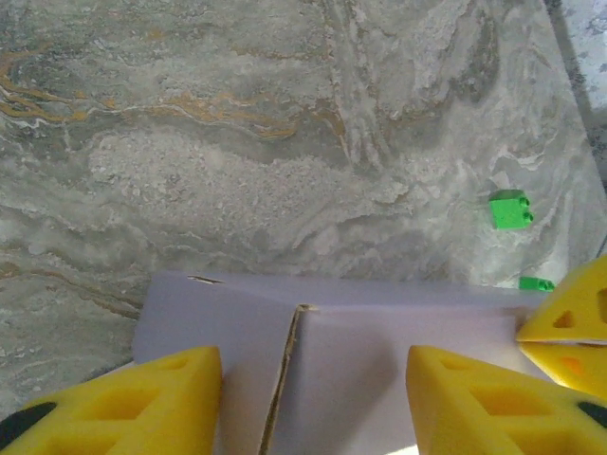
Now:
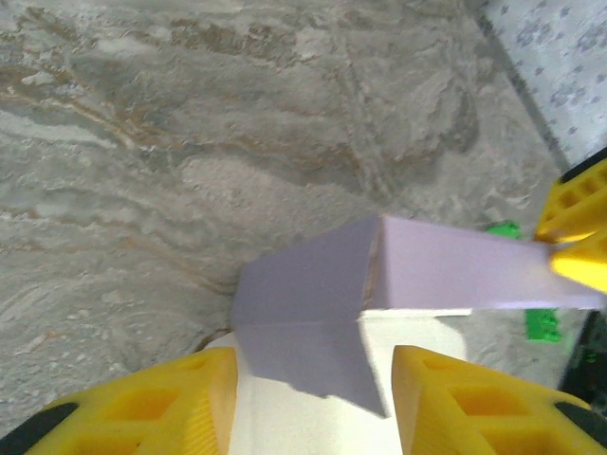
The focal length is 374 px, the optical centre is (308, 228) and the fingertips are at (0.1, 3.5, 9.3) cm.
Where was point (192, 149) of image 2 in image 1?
[103, 120]
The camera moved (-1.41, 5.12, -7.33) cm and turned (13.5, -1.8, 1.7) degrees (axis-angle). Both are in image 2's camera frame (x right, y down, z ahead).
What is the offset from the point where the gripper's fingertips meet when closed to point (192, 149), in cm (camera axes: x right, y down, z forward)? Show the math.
Match in image 1: (103, 120)
Lens distortion: small
Corrected for the turn = (103, 120) rotated by (-13.5, 1.8, -1.7) degrees = (123, 217)
Parallax in x = 123 - 192 = -69 px
Pixels from centre = 123 - 308 = -185 px
Depth = (focal length · move right - pixels from centre · move ahead) / parallax = (374 · (-1.41) - (-185) · (-7.33)) / (-69) = (-527.34 - 1356.05) / (-69) = -1883.39 / (-69) = 27.3 cm
Right of the camera = (x - centre x) · depth / focal length = (192 - 308) · 27.3 / 374 = -8.5 cm
Down from the camera = (y - centre y) · depth / focal length = (149 - 228) · 27.3 / 374 = -5.8 cm
Offset = (right, down, depth) - fingertips = (-8.5, -5.8, 27.3) - (0.1, 3.5, 9.3) = (-8.6, -9.3, 18.0) cm
Would the fingertips close on that exact spot? no
